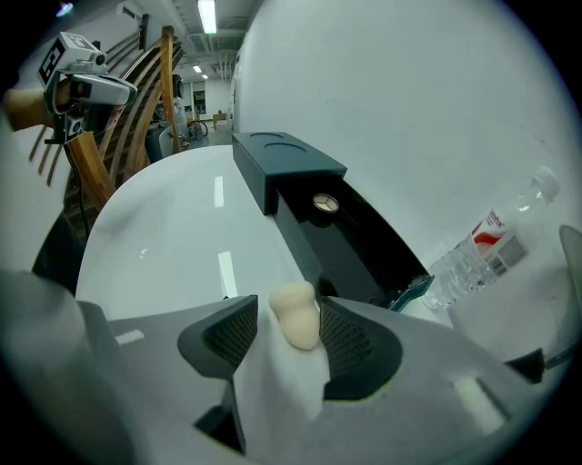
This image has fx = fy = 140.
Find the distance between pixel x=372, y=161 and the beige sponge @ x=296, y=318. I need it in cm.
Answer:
About 31.4 cm.
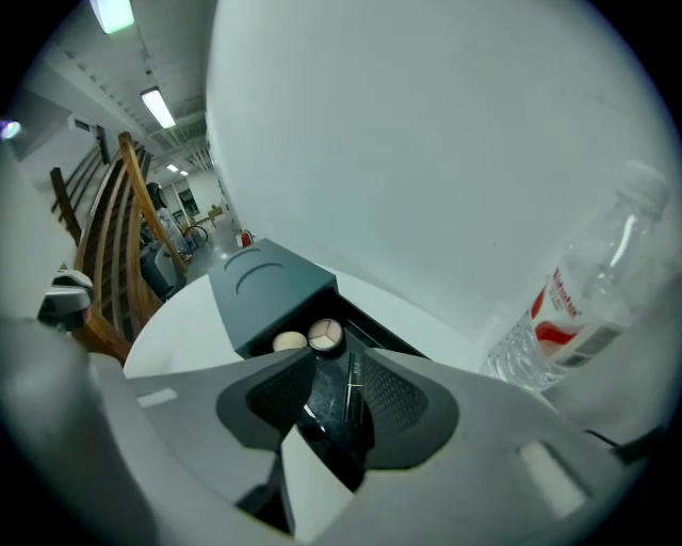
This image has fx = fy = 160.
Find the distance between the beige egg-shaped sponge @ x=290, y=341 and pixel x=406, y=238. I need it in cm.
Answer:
About 19.0 cm.
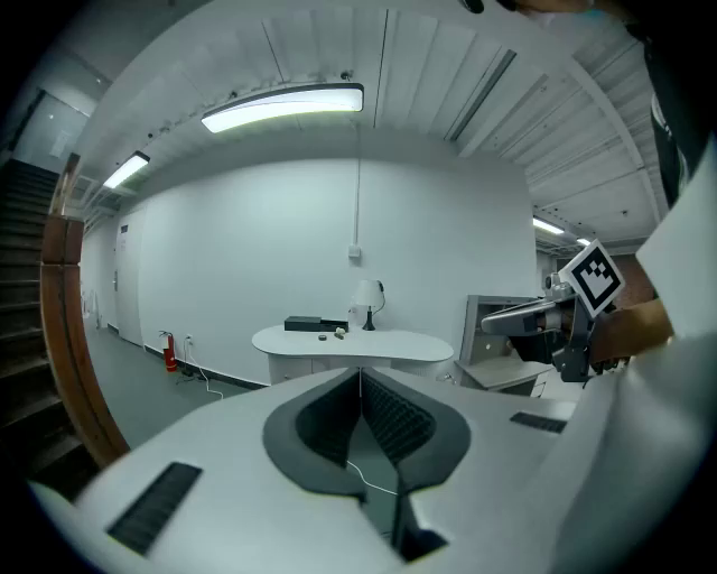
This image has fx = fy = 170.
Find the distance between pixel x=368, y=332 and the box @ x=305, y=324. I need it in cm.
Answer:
About 42.1 cm.
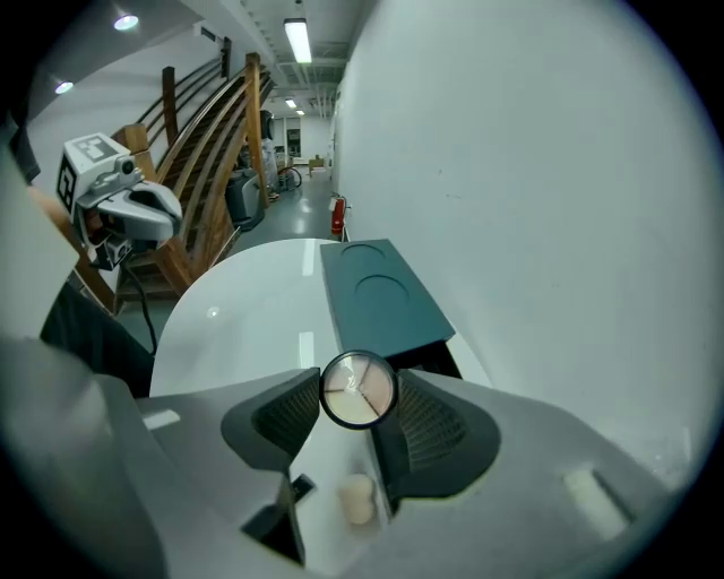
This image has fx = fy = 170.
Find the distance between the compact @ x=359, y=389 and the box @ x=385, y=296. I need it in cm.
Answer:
About 16.1 cm.
